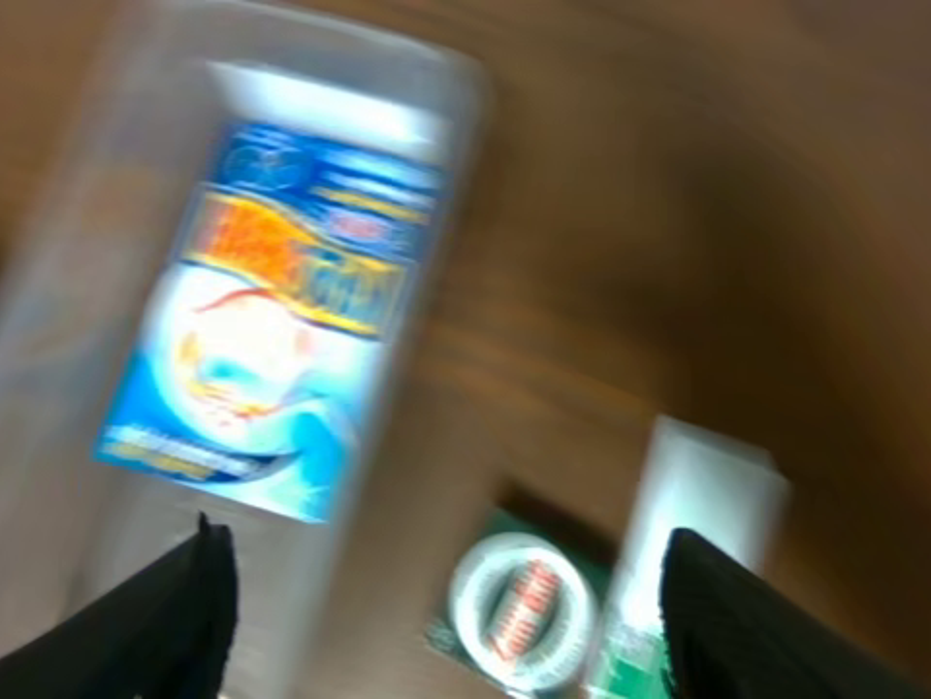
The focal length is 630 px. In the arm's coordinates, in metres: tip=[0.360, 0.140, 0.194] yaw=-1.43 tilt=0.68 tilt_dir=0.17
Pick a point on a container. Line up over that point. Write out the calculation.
Container: at (33, 525)
Spot straight below the gripper: (459, 533)
Error right in the picture ≈ -0.202 m
Error up in the picture ≈ 0.000 m
Picture right, in the arm's axes = (cos(yaw), sin(yaw)) = (cos(-1.43), sin(-1.43)) = (0.140, -0.990)
Picture up, in the arm's axes = (-sin(yaw), cos(yaw)) = (0.990, 0.140)
Move = error right × picture right + error up × picture up = -0.202 × (0.140, -0.990) + 0.000 × (0.990, 0.140) = (-0.028, 0.200) m
New position = tip + move = (0.360, 0.140) + (-0.028, 0.200) = (0.332, 0.340) m
Length of the move = √((-0.028)² + 0.200²) = 0.202 m
Lined up already (within 0.02 m)? 0.202 ≥ 0.02, so no
